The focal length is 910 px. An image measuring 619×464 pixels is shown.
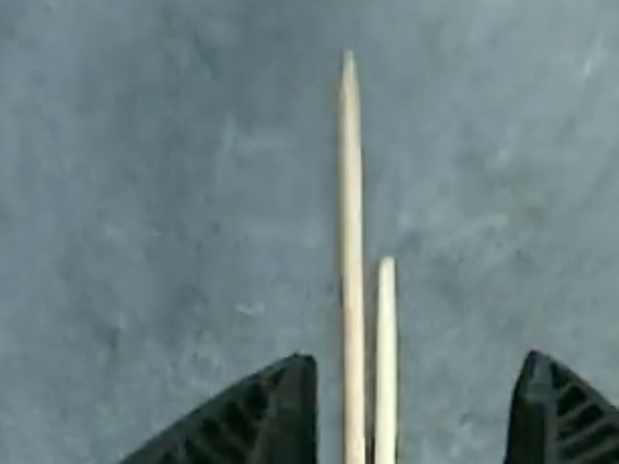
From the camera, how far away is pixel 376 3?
286 mm

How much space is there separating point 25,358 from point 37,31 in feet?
0.32

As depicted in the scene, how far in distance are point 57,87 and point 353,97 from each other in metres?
0.09

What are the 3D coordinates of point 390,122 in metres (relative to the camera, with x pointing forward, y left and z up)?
(0.277, -0.025, 0.034)

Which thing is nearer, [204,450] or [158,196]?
[204,450]

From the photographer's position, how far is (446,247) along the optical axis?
0.878 feet

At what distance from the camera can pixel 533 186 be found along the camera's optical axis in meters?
0.27

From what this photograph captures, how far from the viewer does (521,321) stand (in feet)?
0.86

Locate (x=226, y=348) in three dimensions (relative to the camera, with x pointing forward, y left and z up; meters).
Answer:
(0.261, 0.023, -0.033)

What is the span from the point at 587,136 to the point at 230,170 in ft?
0.36

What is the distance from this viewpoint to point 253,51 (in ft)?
0.92

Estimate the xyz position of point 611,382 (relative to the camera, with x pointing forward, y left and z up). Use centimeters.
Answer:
(25.9, -8.7, -4.4)

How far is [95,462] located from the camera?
10.01 inches

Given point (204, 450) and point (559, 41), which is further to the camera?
point (559, 41)

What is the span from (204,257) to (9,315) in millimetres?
56

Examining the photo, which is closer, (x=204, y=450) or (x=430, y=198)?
(x=204, y=450)

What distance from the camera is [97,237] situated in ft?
0.88

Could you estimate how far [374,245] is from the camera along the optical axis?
0.879 ft

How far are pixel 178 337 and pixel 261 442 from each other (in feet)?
0.51

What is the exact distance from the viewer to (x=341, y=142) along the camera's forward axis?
10.79 inches

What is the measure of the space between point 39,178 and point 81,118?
0.071 feet
